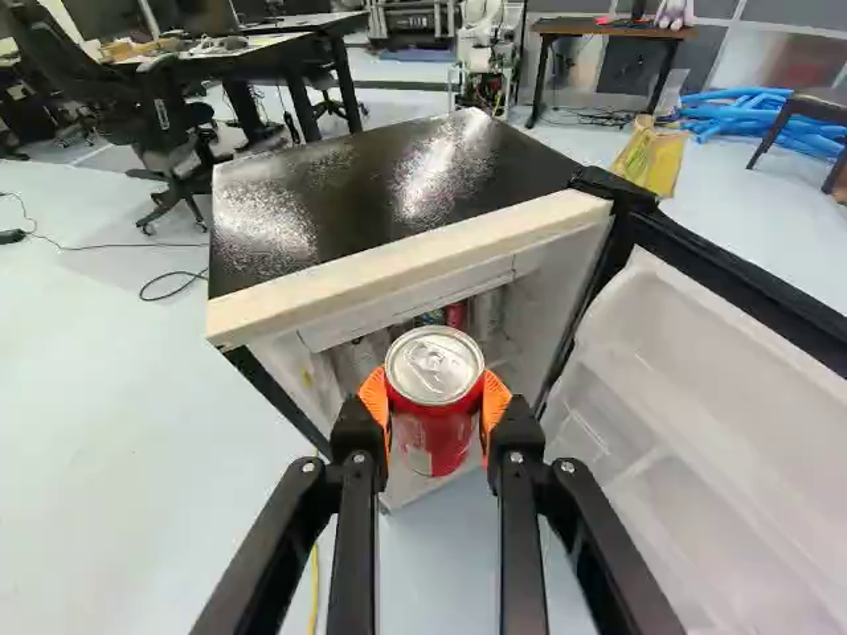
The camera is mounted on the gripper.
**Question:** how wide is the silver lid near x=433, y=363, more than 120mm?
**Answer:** no

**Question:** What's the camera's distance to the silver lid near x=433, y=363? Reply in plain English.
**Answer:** The camera is separated from the silver lid near x=433, y=363 by 171mm.

